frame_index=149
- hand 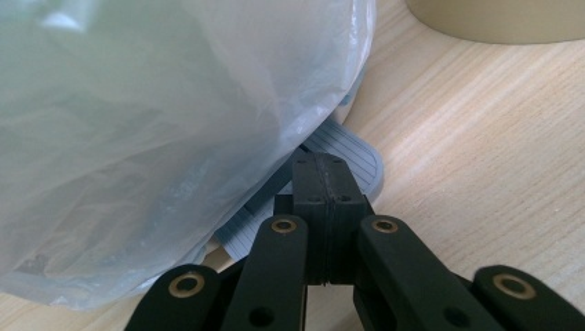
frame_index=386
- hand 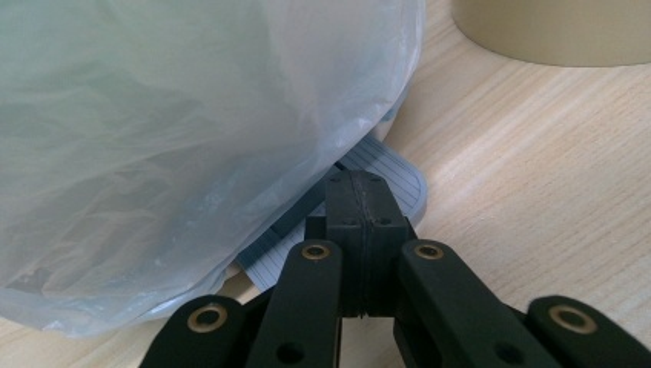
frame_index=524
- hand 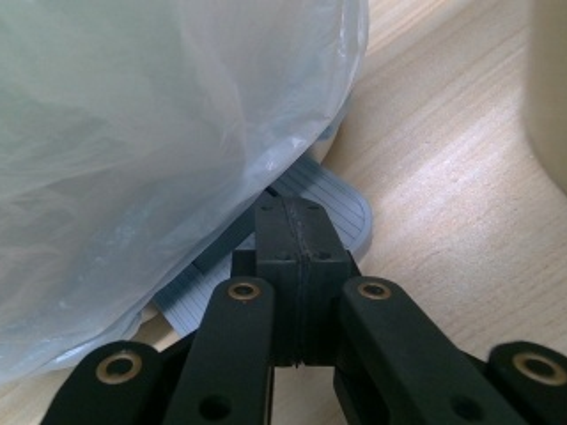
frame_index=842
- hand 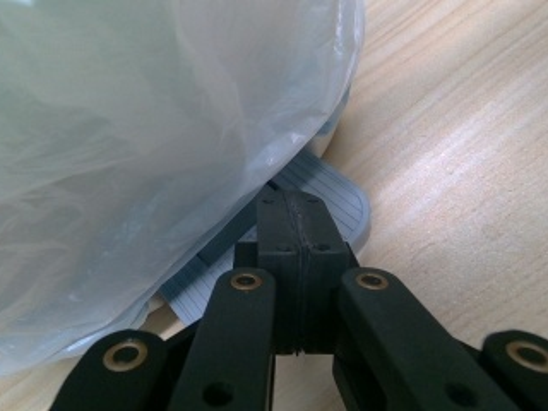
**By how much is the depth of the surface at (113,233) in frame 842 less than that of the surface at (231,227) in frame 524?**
0.022 meters

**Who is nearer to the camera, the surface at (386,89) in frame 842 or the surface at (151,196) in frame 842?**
The surface at (151,196) in frame 842

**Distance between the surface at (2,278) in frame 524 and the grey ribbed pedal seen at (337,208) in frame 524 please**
Roughly 0.089 meters

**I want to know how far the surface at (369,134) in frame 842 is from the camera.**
Roughly 0.149 meters

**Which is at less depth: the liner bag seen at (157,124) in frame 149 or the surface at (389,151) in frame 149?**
The liner bag seen at (157,124) in frame 149

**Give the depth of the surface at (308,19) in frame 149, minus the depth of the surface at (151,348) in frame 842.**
0.023 meters

